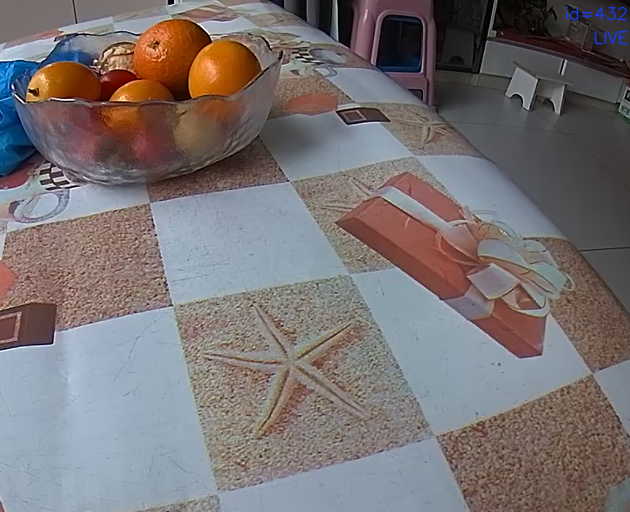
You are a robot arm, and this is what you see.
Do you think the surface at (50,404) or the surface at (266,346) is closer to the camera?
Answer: In the comparison between the surface at (50,404) and the surface at (266,346), the closer to the camera is the surface at (50,404).
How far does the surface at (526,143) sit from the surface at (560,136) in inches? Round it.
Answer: The direct distance between the surface at (560,136) and the surface at (526,143) works out to 12 inches.
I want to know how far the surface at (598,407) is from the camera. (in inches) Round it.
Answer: The distance between the lens and the surface at (598,407) is 5 inches.
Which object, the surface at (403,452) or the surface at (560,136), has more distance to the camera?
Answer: From the camera's viewpoint, the farther of the surface at (403,452) and the surface at (560,136) is the surface at (560,136).
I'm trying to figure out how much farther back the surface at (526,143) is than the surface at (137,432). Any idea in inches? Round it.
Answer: The depth offset of the surface at (526,143) relative to the surface at (137,432) is 64 inches.
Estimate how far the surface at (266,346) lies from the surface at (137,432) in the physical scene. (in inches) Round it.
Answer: The straight-line distance between the surface at (137,432) and the surface at (266,346) is 2 inches.
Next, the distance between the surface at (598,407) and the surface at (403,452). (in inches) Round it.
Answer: distance from the surface at (598,407) to the surface at (403,452) is roughly 3 inches
